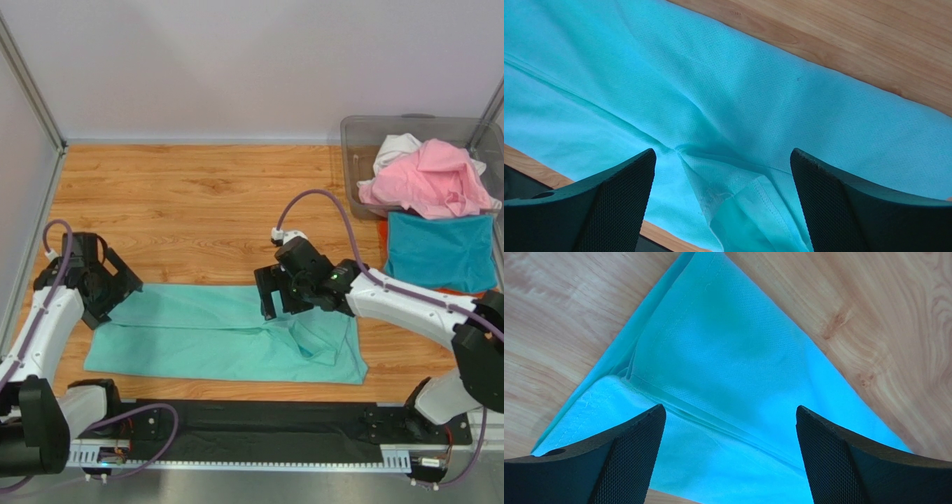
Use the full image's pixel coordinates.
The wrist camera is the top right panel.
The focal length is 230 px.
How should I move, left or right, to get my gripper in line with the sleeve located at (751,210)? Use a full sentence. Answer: Relative to my fingers, the sleeve located at (751,210) is on my right.
